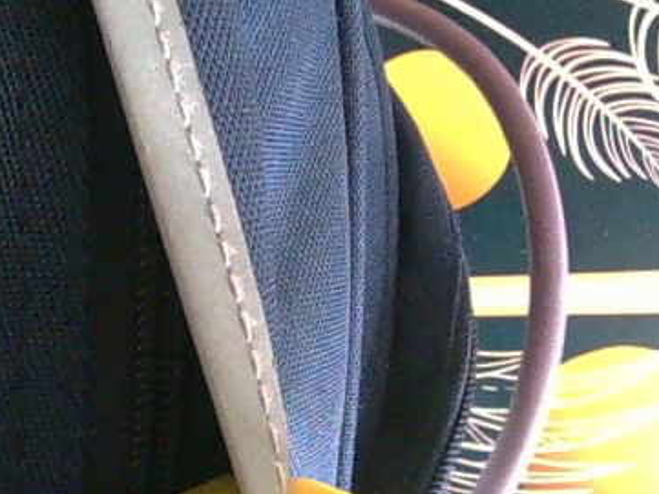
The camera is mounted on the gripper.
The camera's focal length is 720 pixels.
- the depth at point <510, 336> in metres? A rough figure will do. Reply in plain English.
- About 0.79 meters.
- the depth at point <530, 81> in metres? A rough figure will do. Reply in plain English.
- About 0.77 meters.
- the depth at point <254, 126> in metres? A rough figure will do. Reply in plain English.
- About 0.09 meters.
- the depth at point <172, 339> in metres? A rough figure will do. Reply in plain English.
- About 0.09 meters.
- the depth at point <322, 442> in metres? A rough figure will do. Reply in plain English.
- About 0.11 meters.
